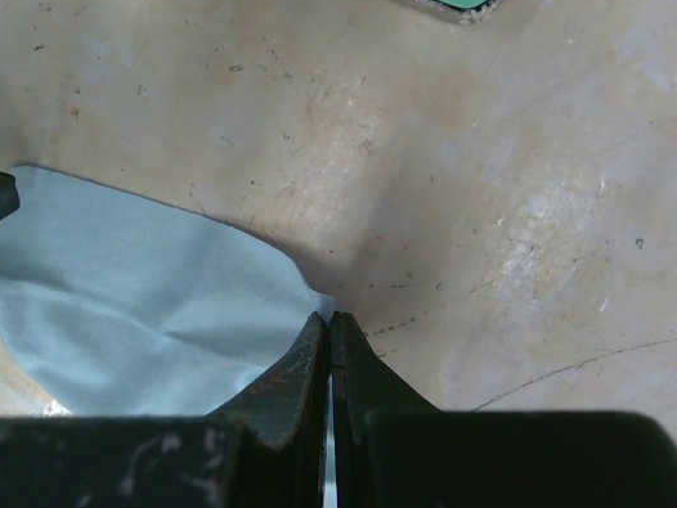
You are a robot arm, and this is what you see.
Is point (330, 184) farther from the camera than point (388, 381), or is it the other way around?
=> Point (330, 184).
quick check: point (538, 31) or point (0, 130) closer to cam?
=> Point (538, 31).
Does point (40, 400) fall at a range of less than 40 cm from the camera?
=> Yes.
